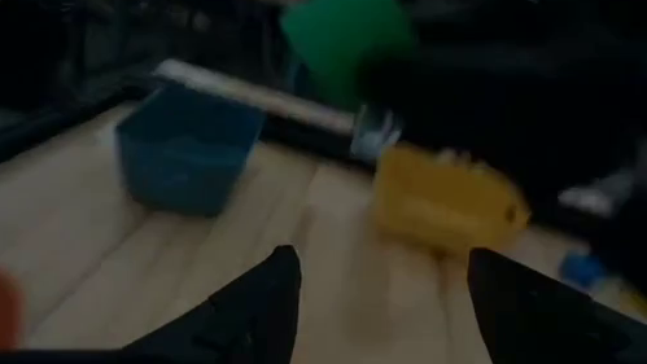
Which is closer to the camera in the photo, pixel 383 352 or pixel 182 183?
pixel 383 352

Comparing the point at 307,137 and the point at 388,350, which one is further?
the point at 307,137

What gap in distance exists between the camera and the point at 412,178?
0.460m

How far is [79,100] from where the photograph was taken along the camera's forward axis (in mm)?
441

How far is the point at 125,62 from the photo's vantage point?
107.92 inches

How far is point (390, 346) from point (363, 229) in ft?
0.453

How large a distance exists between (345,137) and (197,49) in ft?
9.500

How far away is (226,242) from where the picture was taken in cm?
34.1

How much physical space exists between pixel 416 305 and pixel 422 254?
0.243 ft

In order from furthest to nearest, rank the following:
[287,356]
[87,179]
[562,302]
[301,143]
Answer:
[301,143], [87,179], [287,356], [562,302]

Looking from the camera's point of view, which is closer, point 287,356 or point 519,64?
point 287,356

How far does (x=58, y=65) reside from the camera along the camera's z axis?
6.154 feet

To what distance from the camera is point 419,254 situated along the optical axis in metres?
0.395

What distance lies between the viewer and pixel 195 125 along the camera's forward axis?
1.496ft

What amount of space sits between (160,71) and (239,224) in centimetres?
33.2

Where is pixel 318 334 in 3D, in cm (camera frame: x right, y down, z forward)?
(-0.3, 10.4, 28.1)

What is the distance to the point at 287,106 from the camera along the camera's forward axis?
613 millimetres

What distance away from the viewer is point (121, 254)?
303 millimetres

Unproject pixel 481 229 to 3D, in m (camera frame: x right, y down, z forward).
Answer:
(0.153, 0.046, 0.394)

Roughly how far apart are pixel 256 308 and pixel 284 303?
0.048ft

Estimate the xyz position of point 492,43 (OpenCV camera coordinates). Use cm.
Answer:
(5.0, -4.1, 12.2)

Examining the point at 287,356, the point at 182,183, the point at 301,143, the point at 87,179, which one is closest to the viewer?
the point at 287,356

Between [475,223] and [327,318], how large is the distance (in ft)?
0.727
